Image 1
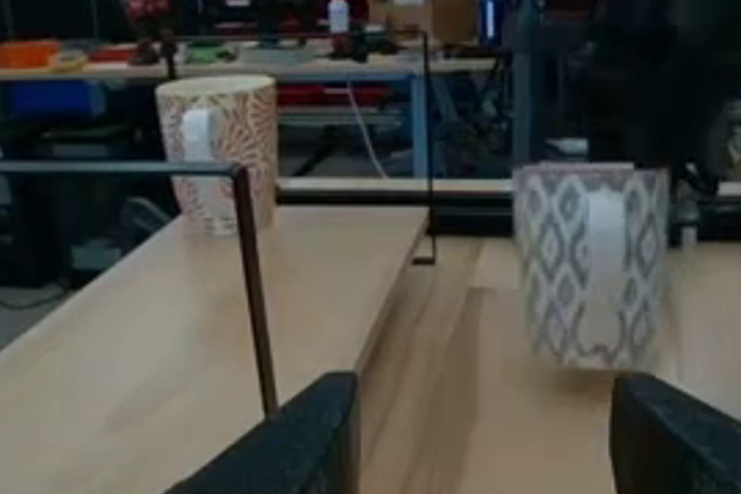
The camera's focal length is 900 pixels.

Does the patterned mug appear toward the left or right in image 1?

right

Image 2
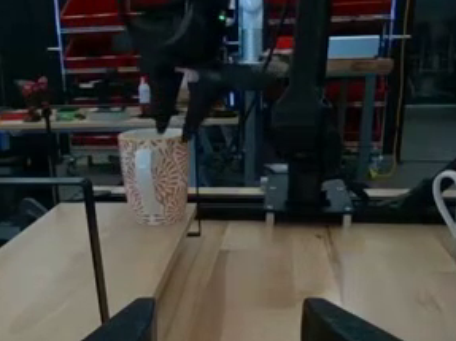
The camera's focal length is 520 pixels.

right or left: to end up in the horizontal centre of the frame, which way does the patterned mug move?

right

